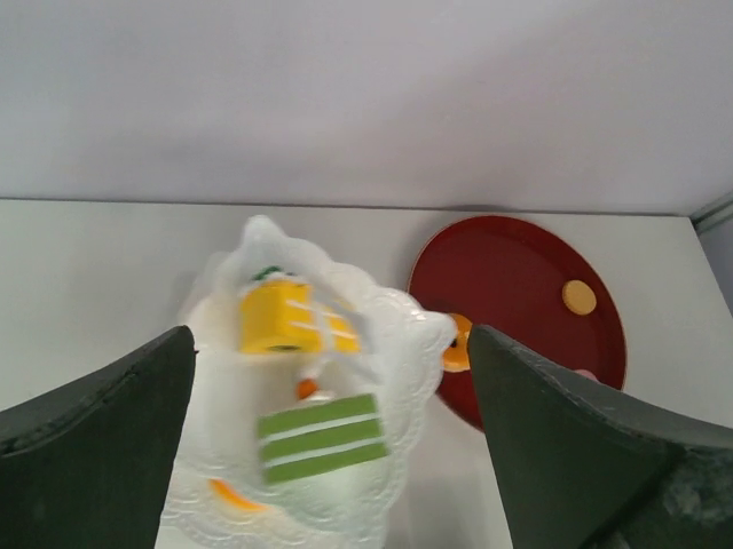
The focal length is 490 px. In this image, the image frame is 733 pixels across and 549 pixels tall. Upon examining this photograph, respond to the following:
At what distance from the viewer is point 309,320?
0.276m

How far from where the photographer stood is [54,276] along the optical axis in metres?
0.502

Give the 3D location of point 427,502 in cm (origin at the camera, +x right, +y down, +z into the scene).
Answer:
(6.4, 24.3, 52.4)

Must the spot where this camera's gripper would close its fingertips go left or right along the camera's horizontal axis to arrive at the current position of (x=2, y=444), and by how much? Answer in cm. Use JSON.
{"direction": "left", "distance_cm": 3.8}

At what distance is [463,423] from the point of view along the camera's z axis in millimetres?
570

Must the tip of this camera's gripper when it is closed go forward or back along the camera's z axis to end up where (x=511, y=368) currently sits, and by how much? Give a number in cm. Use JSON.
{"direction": "back", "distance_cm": 3.3}

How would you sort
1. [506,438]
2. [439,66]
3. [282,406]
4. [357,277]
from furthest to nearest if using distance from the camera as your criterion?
[439,66] > [357,277] > [282,406] > [506,438]

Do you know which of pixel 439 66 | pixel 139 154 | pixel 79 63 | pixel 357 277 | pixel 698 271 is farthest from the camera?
pixel 698 271

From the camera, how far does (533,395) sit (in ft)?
0.337

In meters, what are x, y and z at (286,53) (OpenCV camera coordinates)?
(-0.066, -0.182, 0.399)

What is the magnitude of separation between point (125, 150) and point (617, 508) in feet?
1.687

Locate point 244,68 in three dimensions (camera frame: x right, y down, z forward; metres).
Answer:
(-0.102, -0.173, 0.406)

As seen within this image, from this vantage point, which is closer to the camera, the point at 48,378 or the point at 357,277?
the point at 357,277

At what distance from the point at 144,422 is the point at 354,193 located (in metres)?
0.532

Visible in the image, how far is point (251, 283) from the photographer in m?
0.294

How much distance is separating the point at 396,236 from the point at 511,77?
24.1cm

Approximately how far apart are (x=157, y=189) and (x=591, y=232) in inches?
23.63

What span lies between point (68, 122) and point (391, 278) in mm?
382

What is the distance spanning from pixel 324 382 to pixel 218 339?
2.56 inches

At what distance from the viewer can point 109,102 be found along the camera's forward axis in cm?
41.7

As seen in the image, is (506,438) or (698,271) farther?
(698,271)

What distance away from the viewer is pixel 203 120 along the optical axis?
0.455 metres

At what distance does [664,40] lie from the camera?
1.491 ft

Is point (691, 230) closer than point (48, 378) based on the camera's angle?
No

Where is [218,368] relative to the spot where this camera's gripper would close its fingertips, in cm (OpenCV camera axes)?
(-7.1, 3.4, 11.8)

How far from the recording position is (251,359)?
0.903ft

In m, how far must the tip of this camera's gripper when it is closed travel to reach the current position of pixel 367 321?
0.146
